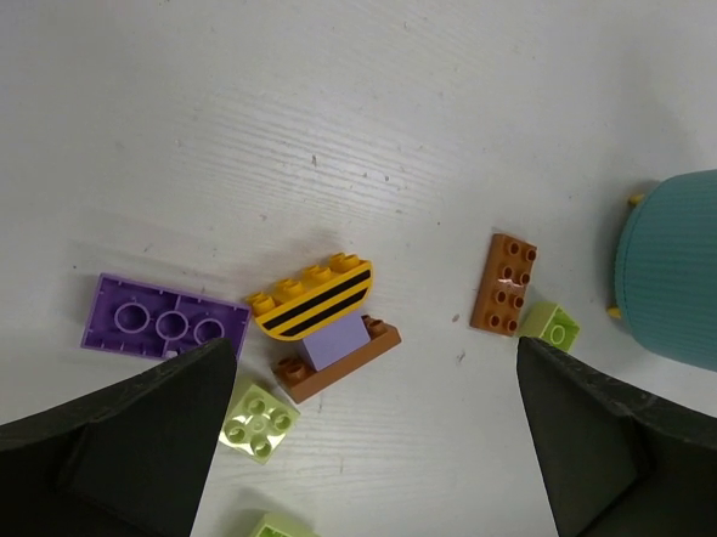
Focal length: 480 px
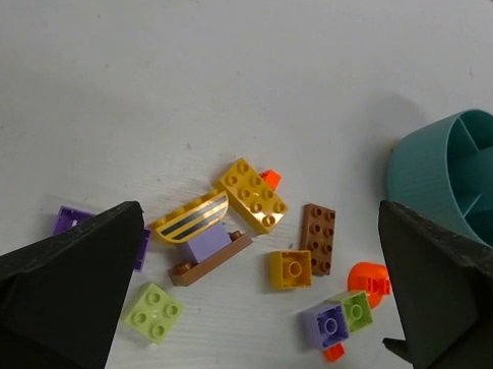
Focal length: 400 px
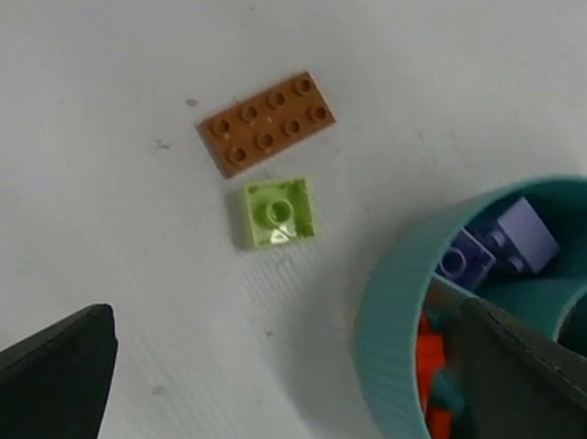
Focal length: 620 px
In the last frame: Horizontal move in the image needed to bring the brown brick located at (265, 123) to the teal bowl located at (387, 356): right.
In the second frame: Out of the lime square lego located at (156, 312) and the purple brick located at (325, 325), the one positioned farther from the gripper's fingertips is the purple brick.
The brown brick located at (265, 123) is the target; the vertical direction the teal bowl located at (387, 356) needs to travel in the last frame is up.
